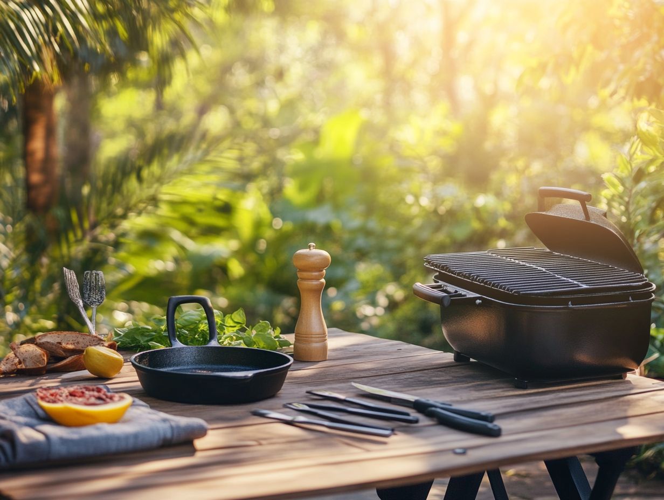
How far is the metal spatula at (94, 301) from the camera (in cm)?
234.6
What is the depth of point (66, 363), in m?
2.195
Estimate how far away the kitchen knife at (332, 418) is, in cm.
165.7
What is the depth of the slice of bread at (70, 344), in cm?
225.8
